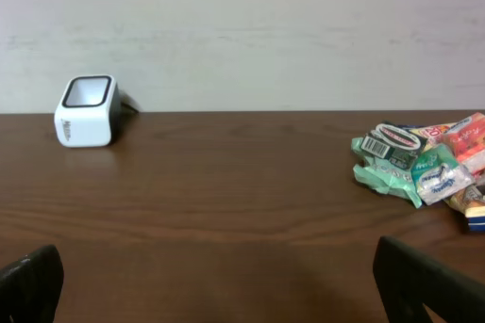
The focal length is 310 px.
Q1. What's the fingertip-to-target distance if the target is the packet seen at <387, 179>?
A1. about 34.7 cm

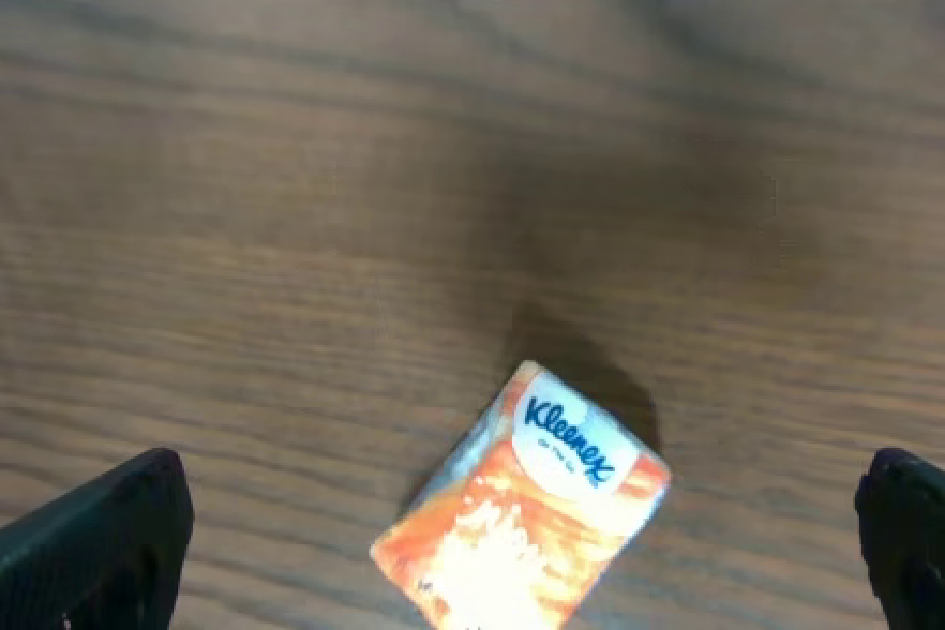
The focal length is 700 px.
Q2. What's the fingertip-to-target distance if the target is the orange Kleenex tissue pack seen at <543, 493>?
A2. about 10.1 cm

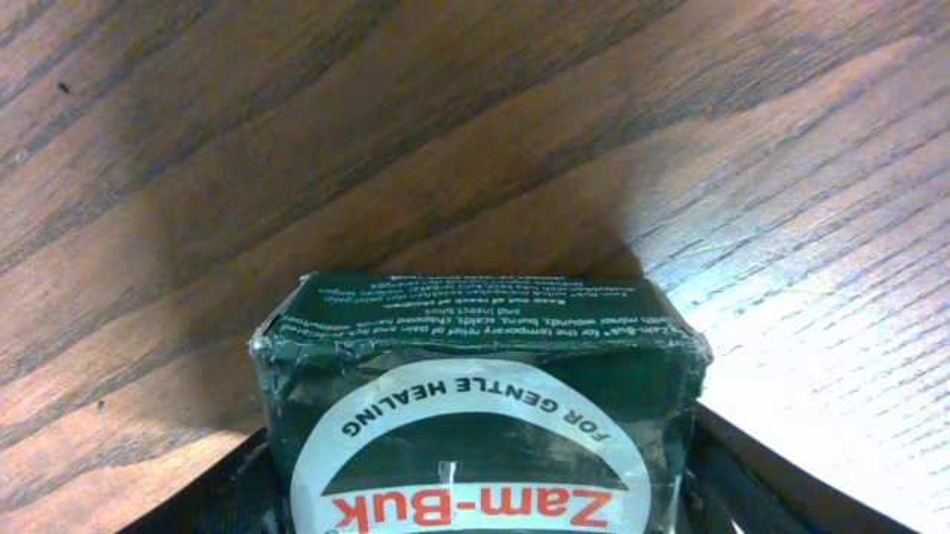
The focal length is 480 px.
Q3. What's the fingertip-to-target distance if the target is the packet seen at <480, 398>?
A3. about 3.3 cm

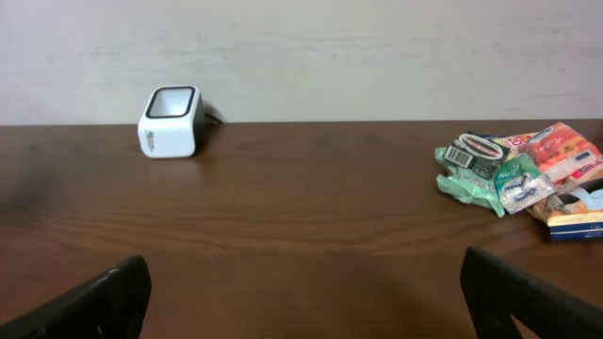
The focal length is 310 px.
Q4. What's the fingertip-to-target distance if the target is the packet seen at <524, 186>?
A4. about 36.7 cm

